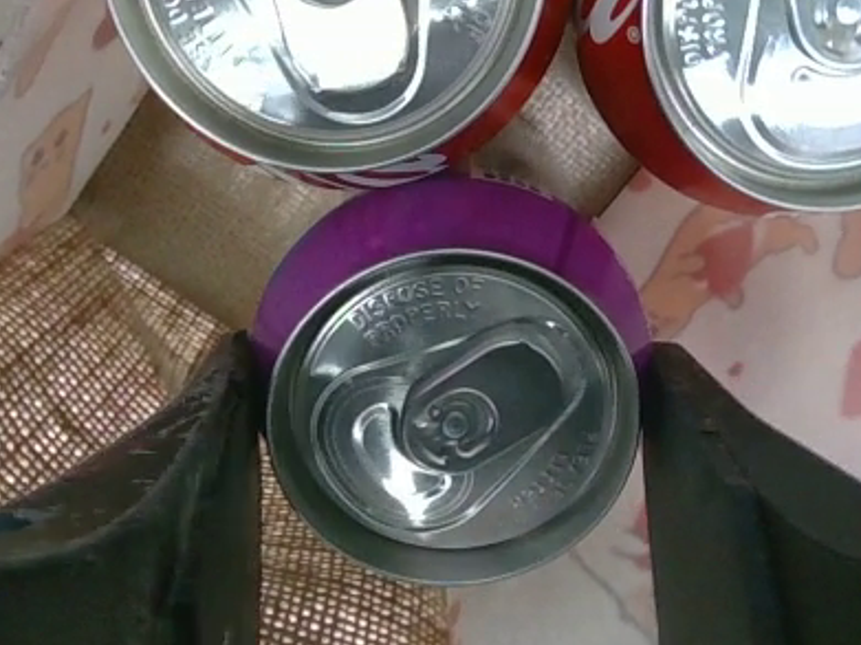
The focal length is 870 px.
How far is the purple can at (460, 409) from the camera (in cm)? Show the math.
Actual span: about 5.7 cm
Endpoints: (430, 180), (483, 579)
Apparent span = sqrt((483 - 430)^2 + (579 - 180)^2) = 403 px
Depth = focal length * actual span / apparent span = 870 * 5.7 / 403 = 12.3 cm
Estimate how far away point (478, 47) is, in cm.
11.0
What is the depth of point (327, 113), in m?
0.11
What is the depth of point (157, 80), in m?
0.11
